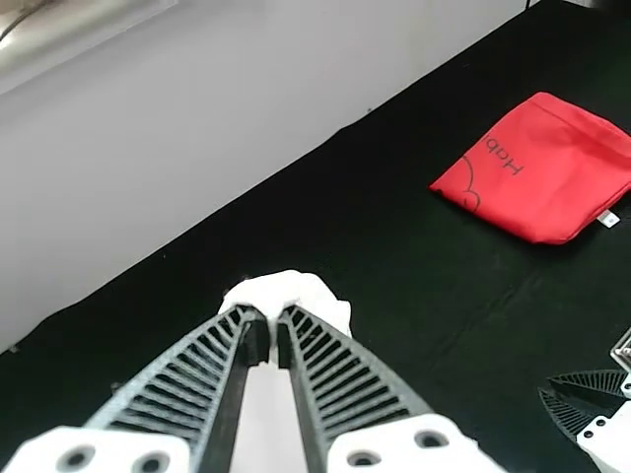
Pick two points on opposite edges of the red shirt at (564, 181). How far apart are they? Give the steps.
Actual size ≈ 17.2 cm
Opposite edges: (484, 135), (609, 207)
Apparent size = √((609 - 484)² + (207 - 135)²) = 144 px
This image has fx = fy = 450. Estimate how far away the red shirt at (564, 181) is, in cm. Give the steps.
Depth = focal length · actual size / apparent size = 450 · 17.2 / 144 = 53.8 cm
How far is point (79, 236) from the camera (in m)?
0.540
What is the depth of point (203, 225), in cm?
62.5
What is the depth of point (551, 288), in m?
0.440
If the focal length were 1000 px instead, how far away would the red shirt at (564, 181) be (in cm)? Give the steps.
Depth = focal length · actual size / apparent size = 1000 · 17.2 / 144 = 119.4 cm
